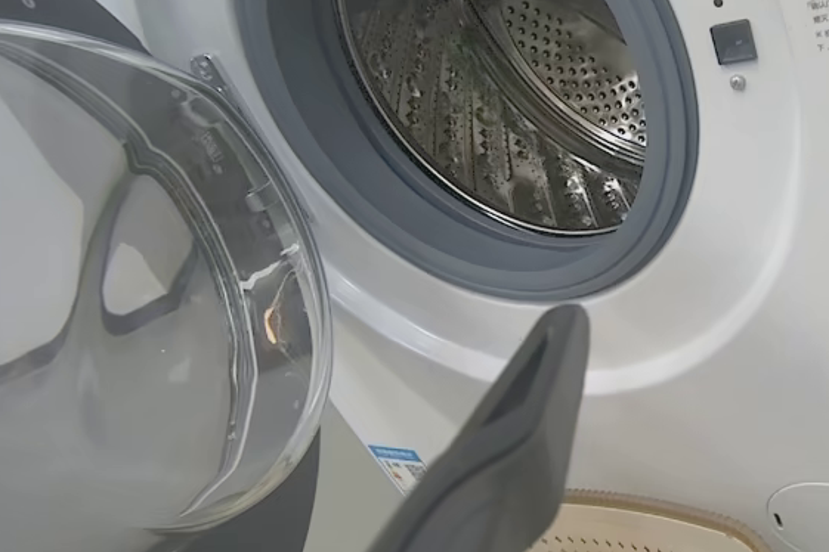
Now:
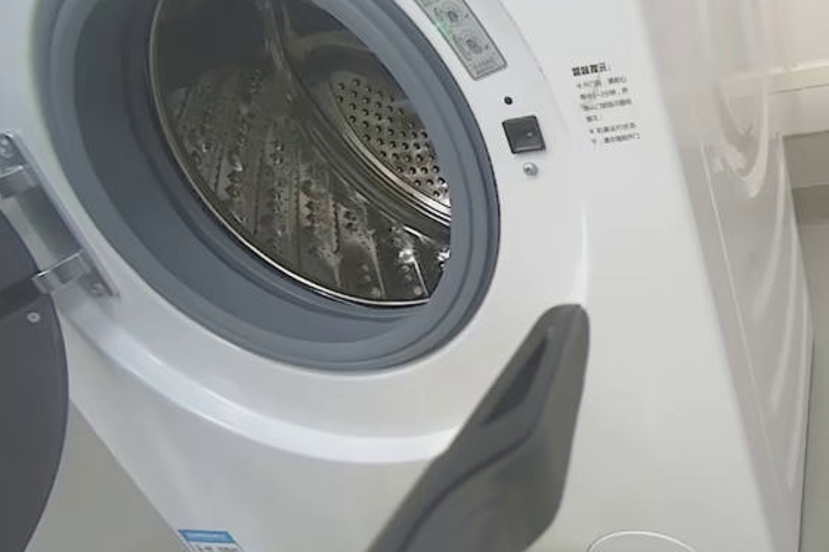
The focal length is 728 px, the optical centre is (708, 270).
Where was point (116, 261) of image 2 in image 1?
[310, 185]
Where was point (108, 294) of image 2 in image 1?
[306, 217]
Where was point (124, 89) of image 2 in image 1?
[315, 7]
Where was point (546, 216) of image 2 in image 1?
[751, 136]
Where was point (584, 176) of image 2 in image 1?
[802, 88]
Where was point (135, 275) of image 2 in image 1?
[328, 198]
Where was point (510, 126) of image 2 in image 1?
[718, 32]
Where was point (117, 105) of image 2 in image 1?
[308, 24]
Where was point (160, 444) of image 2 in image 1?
[352, 365]
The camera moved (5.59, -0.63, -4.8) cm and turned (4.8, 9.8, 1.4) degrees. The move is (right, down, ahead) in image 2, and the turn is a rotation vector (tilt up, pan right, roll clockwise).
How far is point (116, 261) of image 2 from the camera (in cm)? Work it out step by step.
Match in image 1: (310, 185)
Lens distortion: too large to triangulate
Depth by eye ≈ 55.7 cm
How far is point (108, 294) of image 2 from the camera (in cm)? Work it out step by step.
Match in image 1: (306, 217)
Lens distortion: too large to triangulate
Depth by eye ≈ 57.3 cm
